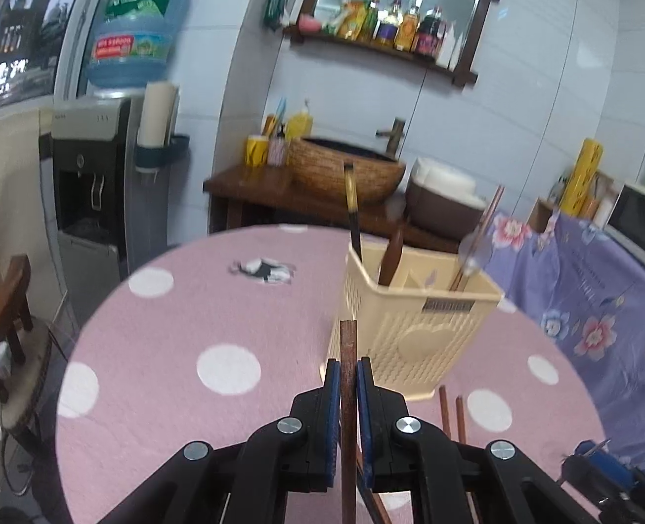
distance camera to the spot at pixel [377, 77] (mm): 1032
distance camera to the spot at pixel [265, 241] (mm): 566
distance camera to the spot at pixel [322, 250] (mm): 584
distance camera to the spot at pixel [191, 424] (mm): 231
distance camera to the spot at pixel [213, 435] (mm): 228
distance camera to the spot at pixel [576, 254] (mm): 817
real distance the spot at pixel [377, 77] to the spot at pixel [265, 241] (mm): 896
